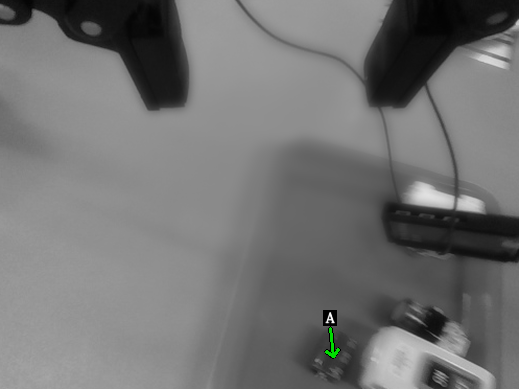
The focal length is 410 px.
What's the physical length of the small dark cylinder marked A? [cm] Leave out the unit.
4.5

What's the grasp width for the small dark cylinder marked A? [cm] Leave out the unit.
2.9

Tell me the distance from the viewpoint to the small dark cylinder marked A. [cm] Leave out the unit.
37.1

